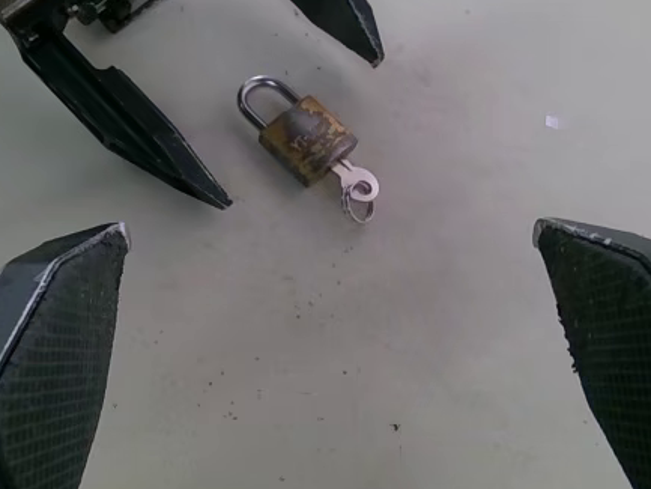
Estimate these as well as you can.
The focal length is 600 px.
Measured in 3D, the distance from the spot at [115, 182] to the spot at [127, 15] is 65 mm.
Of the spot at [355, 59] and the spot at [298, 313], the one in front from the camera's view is the spot at [298, 313].
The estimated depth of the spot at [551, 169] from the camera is 220 mm.
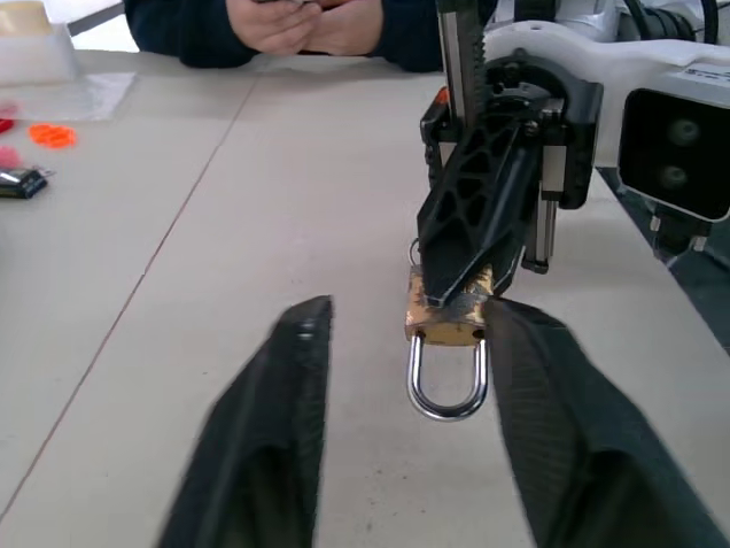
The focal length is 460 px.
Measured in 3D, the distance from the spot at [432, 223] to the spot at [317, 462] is 73 mm.
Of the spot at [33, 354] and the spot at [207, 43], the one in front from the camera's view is the spot at [33, 354].
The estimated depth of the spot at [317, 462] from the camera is 75 mm.
